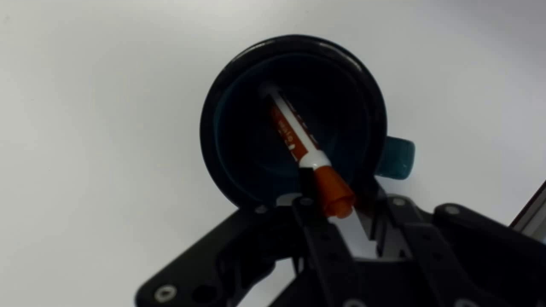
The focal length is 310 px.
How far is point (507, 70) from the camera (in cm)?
25.2
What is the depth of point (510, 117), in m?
0.257
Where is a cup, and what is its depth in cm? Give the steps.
Position in the image: (207, 123)
Edges: (200, 138), (382, 96)
Apparent span = √((382 − 200)² + (138 − 96)²) = 187 px
True span ≈ 9.7 cm
Depth = focal length × true span ÷ apparent span = 310 × 9.7 ÷ 187 = 16.1 cm
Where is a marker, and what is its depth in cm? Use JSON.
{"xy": [294, 125], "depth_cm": 18.9}
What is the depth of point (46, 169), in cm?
26.9
